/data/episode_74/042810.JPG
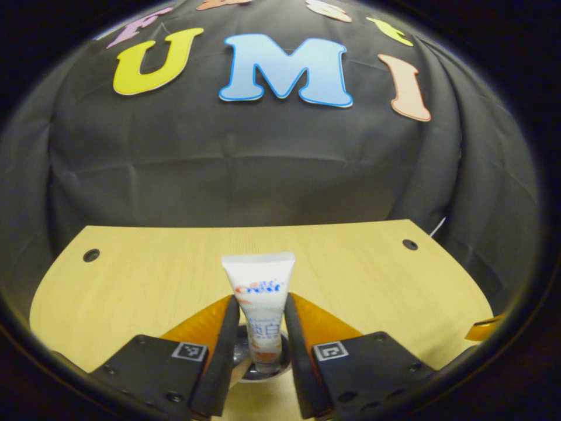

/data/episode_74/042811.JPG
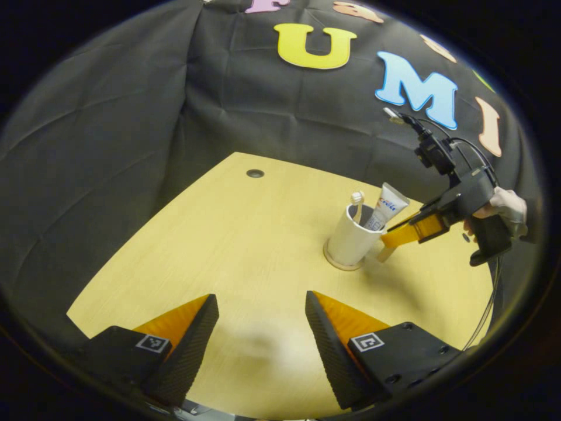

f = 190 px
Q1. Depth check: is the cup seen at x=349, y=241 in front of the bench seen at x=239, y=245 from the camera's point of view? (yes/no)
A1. Yes.

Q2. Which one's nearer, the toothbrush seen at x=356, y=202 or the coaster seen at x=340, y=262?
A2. toothbrush

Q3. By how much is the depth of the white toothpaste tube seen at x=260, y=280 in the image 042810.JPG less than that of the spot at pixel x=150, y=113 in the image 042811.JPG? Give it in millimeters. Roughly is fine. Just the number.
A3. 471

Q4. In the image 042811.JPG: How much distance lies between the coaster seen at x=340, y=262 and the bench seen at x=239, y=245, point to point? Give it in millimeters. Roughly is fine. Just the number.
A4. 215

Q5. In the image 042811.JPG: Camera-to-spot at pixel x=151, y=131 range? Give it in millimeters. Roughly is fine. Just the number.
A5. 631

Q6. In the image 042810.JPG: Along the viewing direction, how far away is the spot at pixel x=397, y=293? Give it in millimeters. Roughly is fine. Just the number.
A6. 257

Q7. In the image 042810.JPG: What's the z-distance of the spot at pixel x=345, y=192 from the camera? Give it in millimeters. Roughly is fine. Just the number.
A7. 519

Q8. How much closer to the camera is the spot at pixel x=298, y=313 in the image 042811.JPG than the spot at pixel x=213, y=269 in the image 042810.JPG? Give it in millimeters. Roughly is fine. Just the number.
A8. 43

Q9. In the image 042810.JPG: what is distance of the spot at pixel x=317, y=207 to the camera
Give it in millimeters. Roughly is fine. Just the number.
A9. 557

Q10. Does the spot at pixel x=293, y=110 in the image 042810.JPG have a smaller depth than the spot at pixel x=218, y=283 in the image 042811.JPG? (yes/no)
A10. No.

